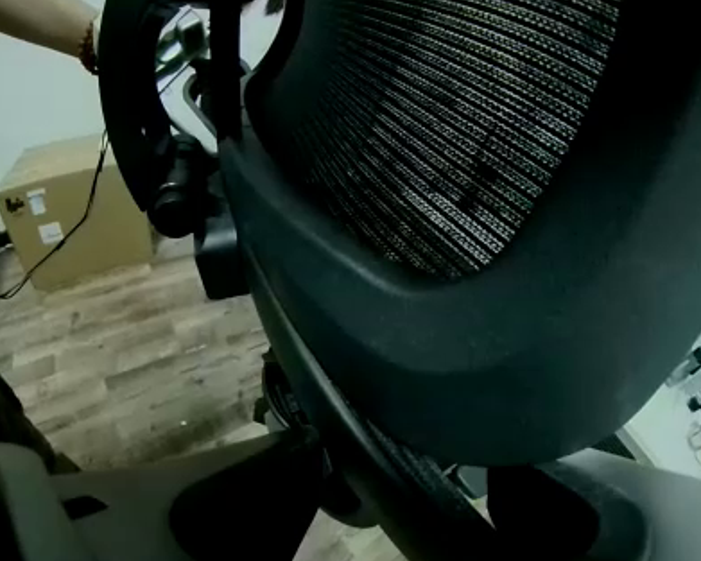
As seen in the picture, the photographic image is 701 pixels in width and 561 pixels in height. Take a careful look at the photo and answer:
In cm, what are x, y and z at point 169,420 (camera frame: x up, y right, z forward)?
(-47.7, -66.5, 84.0)

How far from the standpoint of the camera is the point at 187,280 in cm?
129.0

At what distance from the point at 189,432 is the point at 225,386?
21.8 cm

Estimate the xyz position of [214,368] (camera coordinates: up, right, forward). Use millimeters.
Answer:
(-340, -554, 1031)

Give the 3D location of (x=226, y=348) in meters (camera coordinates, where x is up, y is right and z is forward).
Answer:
(-0.278, -0.528, 1.108)

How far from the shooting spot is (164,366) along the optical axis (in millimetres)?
972

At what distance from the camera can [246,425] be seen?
2.982ft

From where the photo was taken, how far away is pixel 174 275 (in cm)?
128.8

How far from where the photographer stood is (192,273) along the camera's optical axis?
1329 millimetres

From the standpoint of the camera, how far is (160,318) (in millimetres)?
1110

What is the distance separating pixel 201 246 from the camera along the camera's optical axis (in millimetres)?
307

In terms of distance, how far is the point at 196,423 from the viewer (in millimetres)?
862

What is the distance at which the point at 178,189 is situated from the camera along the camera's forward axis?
0.25m
